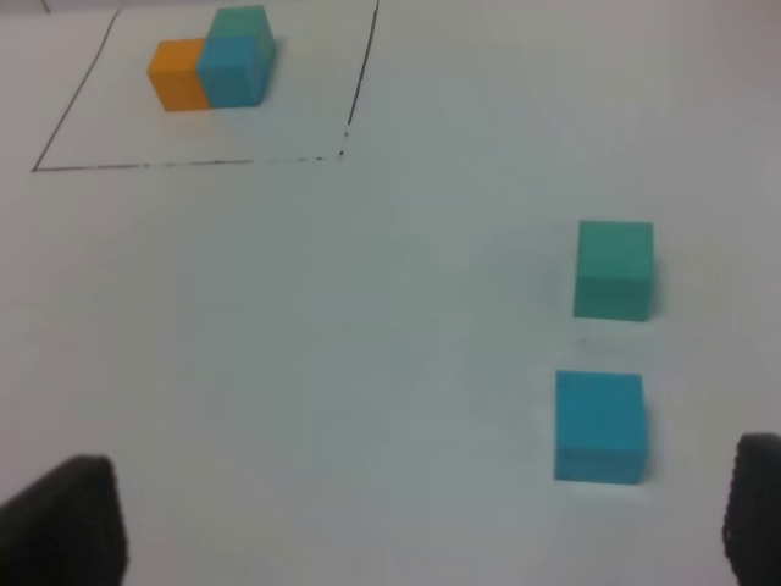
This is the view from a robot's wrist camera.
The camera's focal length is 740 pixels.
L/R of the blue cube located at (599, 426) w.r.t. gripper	right
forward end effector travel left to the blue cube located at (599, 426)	8 in
